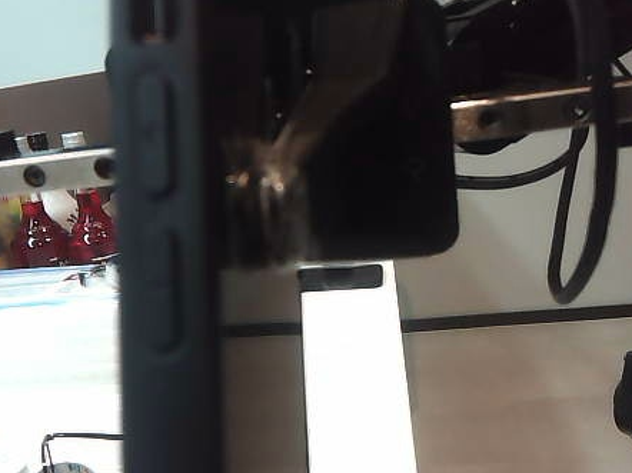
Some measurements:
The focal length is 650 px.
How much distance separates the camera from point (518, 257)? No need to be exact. ~2397 mm.
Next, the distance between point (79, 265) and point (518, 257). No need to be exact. ~1806 mm.
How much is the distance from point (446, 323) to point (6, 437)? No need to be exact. ~2002 mm.
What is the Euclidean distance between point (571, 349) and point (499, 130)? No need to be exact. ~2300 mm.
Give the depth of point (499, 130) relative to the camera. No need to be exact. ~171 mm.
